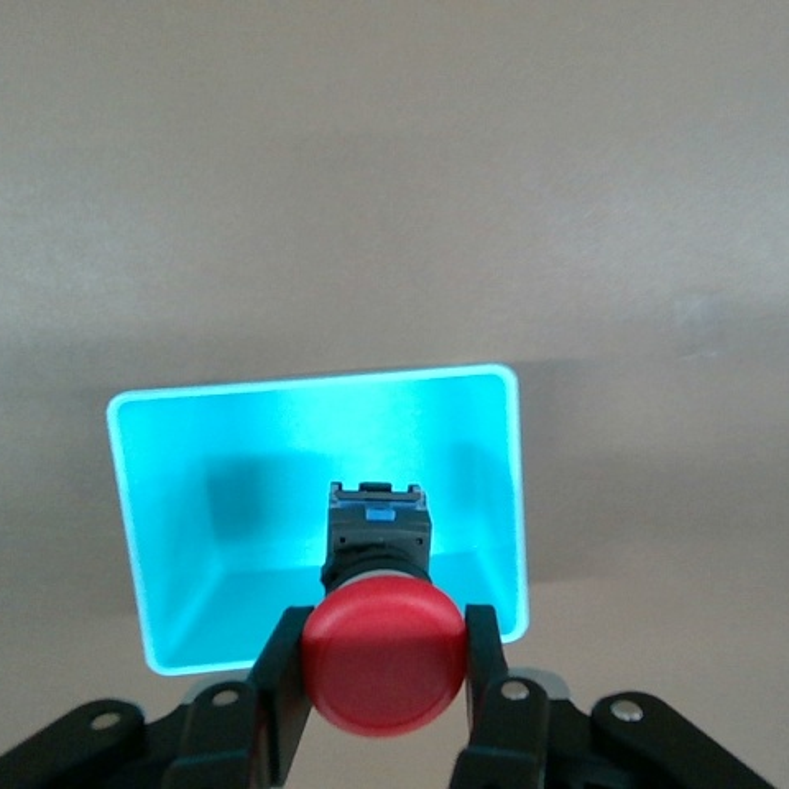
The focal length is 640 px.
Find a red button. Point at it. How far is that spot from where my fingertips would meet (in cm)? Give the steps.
Where the fingertips would meet: pixel (389, 642), depth: about 16.4 cm
Red button: pixel (382, 648), depth: about 13.7 cm
Ahead = object depth - fingertip depth = 13.7 - 16.4 = -2.7 cm
Right of the fingertips: about 0.0 cm
Down from the fingertips: about -0.9 cm
Total distance = sqrt(ahead^2 + right^2 + down^2) = sqrt((-2.7)^2 + 0.0^2 + (-0.9)^2) = 2.8 cm
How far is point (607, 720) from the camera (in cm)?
10.6
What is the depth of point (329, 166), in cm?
27.5
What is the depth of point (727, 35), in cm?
27.8
